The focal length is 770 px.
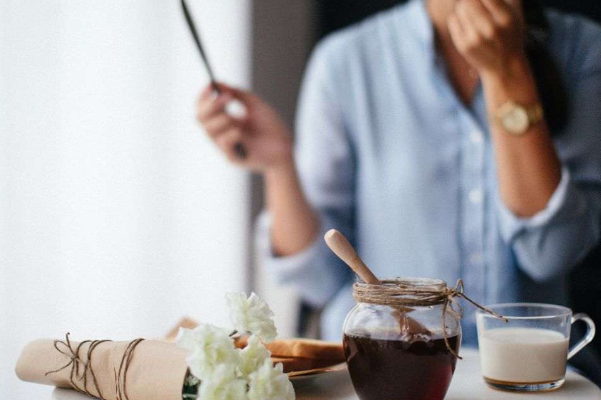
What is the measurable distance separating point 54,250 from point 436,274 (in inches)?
25.1

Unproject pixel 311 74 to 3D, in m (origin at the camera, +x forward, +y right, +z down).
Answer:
(1.53, 0.02, -0.25)

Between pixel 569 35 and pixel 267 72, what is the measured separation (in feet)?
4.07

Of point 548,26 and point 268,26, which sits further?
point 268,26

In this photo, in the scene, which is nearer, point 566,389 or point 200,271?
point 566,389

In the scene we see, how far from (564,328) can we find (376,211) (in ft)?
2.17

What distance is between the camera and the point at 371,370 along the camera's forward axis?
642 millimetres

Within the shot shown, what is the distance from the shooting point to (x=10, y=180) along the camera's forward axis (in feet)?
3.14

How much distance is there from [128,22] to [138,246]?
409mm

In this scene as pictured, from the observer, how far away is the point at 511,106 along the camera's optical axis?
1.09 meters

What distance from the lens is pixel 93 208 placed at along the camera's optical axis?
1207 millimetres

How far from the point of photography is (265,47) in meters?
2.42

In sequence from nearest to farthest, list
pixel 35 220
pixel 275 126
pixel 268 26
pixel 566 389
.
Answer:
pixel 566 389 < pixel 35 220 < pixel 275 126 < pixel 268 26

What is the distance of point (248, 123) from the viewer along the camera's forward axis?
4.35 feet

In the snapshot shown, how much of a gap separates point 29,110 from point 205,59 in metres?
0.25

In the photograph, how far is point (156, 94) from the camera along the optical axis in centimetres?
157

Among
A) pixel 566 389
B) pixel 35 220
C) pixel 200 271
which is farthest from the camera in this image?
pixel 200 271

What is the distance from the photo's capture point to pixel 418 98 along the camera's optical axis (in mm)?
1418

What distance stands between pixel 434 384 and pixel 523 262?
0.66 m

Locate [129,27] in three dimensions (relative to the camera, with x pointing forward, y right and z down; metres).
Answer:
(1.41, -0.31, -0.31)

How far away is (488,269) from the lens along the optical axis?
133 centimetres

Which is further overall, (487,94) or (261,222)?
(261,222)

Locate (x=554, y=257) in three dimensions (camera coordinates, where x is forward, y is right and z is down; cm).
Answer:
(121, 40, 9)
